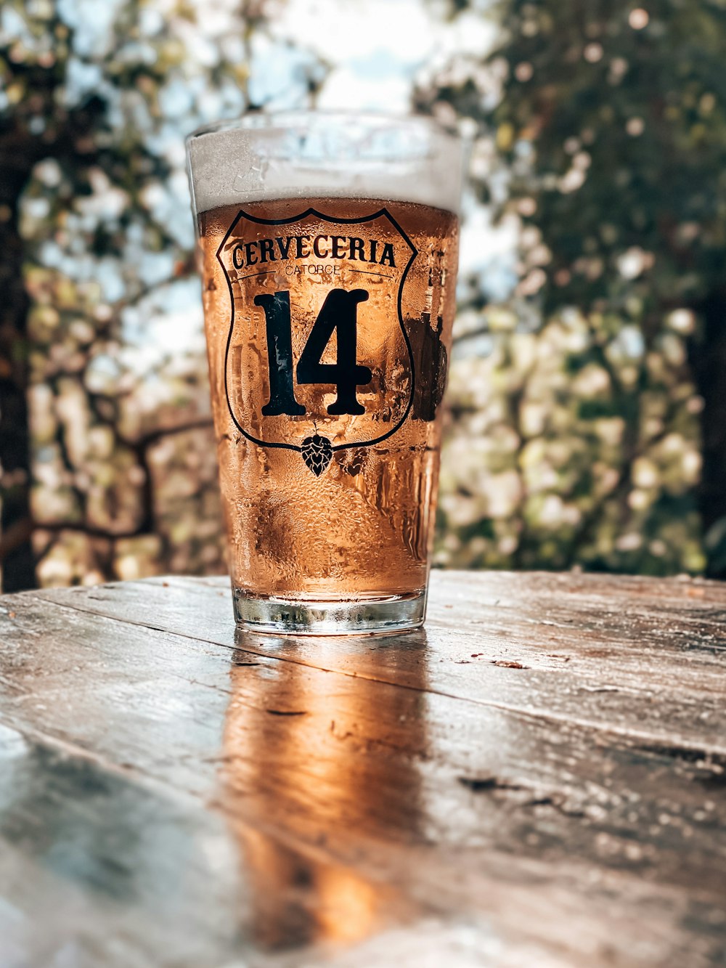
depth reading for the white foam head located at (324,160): 47.5 cm
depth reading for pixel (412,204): 48.2 cm
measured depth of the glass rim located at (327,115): 47.9 cm
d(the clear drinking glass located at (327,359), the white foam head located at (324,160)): 5.9 cm
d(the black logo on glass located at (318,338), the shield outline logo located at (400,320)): 2.6 cm
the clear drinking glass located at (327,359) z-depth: 47.2 cm
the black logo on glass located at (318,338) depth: 47.2 cm
